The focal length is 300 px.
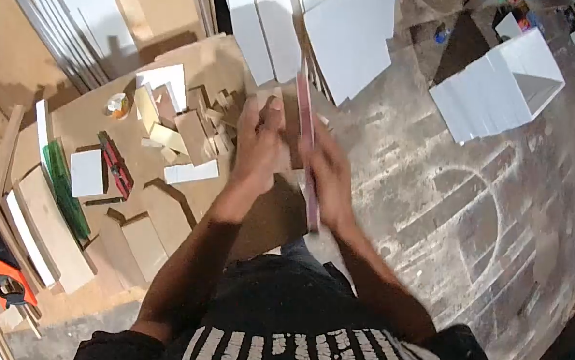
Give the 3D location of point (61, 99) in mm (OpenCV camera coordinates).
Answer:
(-1048, -362, 1048)

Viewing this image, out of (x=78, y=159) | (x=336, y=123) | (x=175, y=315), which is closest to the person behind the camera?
(x=175, y=315)

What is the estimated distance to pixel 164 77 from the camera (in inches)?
25.63

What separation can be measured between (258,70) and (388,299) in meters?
1.18

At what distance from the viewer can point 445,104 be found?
1.53m

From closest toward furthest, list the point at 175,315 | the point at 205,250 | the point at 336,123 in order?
the point at 175,315
the point at 205,250
the point at 336,123

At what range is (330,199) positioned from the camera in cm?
37.6

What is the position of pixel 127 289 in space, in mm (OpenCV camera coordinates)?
(-357, 253, 570)

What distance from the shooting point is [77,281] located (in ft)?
1.80

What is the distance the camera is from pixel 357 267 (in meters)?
0.38

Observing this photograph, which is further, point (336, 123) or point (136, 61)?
point (336, 123)

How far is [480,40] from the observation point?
1826 mm

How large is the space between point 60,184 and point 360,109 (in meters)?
1.45

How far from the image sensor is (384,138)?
1.57 m

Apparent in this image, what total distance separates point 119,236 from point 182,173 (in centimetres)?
21.2

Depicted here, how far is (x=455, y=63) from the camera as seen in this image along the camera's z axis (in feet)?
5.80

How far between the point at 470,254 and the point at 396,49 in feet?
4.50

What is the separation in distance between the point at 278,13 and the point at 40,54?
1.05m

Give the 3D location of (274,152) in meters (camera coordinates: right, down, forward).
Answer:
(-0.017, -0.036, 0.388)

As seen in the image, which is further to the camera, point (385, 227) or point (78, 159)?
point (385, 227)

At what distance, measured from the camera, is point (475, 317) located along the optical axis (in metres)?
1.58

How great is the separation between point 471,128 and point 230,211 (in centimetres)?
156.4
